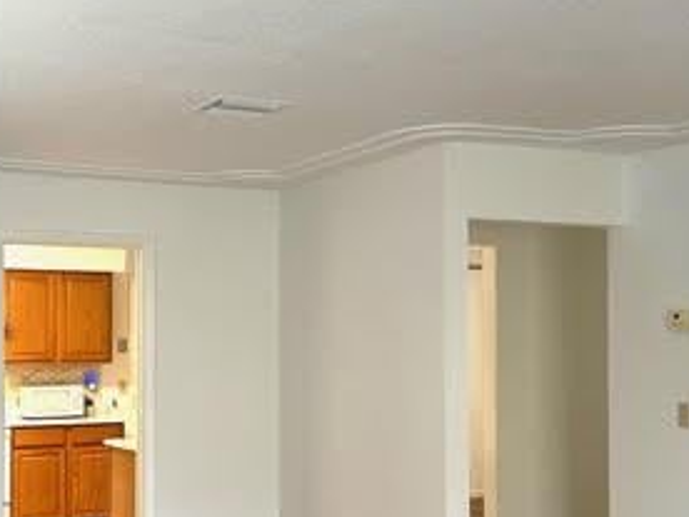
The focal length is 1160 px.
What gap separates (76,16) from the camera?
3.26m

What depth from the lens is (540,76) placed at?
4049 millimetres

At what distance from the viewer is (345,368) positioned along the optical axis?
587cm

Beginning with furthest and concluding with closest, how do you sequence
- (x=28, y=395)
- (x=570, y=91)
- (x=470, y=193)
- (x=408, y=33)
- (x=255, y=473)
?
1. (x=28, y=395)
2. (x=255, y=473)
3. (x=470, y=193)
4. (x=570, y=91)
5. (x=408, y=33)

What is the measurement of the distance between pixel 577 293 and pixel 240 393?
6.58 ft

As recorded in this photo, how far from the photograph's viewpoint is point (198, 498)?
625cm

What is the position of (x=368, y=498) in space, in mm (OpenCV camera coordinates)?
(115, 1178, 5648)

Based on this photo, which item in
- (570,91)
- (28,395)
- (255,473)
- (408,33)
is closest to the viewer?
(408,33)

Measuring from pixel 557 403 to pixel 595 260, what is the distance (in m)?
0.85

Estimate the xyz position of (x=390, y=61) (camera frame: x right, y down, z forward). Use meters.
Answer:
(0.15, -0.64, 3.83)

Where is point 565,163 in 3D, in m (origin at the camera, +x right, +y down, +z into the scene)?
(1.01, -0.43, 5.42)

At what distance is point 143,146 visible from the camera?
525 centimetres

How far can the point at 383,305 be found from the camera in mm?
5569

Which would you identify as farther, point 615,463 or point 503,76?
point 615,463

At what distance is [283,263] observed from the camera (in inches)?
257

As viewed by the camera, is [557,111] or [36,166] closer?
[557,111]

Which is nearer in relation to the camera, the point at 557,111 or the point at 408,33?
the point at 408,33

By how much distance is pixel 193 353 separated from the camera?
20.6ft

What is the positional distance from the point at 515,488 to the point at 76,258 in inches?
173

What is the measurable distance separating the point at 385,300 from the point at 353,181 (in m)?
0.68

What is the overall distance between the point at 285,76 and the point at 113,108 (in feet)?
2.73

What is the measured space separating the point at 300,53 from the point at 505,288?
10.2ft

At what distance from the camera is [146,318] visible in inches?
242
